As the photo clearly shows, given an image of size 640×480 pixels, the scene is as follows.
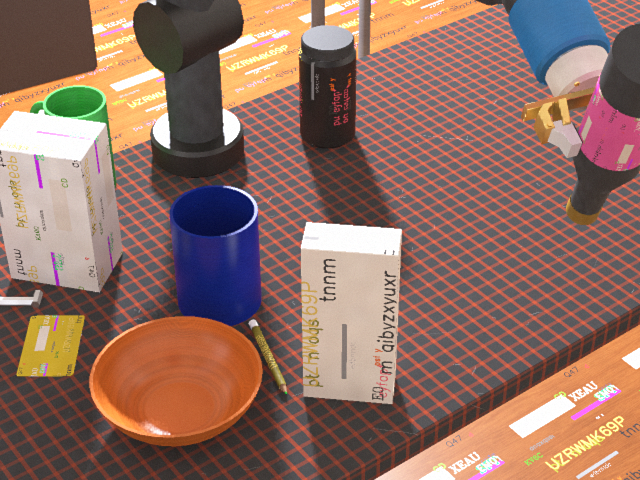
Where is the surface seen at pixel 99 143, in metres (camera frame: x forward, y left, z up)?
(1.250, 0.215, 0.094)

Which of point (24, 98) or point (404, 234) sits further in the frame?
point (24, 98)

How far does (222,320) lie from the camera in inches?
49.72

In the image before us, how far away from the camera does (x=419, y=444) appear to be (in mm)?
1166

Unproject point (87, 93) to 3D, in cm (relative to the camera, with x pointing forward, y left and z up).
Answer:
(141.7, 25.7, 16.2)

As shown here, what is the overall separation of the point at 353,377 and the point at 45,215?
349mm

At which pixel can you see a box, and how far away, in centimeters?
(350, 311), 111.9 centimeters

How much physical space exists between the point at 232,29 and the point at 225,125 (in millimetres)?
135

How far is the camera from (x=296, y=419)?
1170 mm

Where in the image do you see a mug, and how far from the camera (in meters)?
(216, 262), 1.217 meters

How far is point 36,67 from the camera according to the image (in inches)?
116.94

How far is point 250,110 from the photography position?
158.1 cm

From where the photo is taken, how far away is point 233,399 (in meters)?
1.176

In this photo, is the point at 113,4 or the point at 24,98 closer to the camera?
the point at 24,98

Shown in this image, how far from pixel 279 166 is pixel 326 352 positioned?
0.385 metres

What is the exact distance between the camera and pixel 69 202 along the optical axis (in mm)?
1244

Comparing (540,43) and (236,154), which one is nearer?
(540,43)

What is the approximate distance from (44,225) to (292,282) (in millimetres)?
257

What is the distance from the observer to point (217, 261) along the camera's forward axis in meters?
1.216
